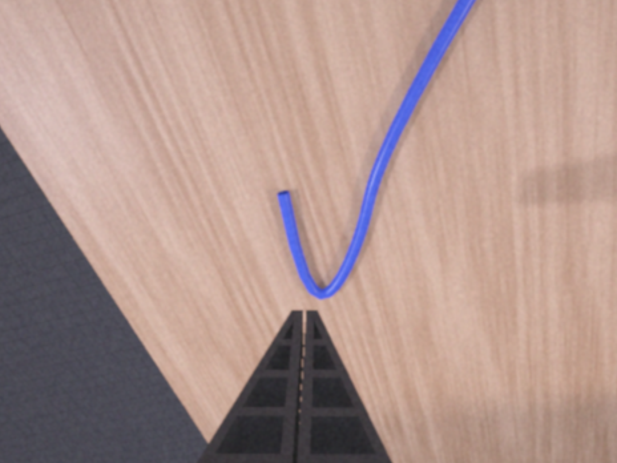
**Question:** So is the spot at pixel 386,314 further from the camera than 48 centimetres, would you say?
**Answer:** no

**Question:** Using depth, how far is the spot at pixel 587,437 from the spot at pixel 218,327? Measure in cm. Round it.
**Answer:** 27 centimetres

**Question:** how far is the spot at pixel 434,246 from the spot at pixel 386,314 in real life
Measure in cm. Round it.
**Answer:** 5 centimetres

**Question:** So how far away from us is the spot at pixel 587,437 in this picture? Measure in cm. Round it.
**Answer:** 31 centimetres

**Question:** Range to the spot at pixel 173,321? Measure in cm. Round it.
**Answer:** 28 centimetres

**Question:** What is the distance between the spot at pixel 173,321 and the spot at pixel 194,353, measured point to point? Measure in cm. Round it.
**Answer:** 3 centimetres

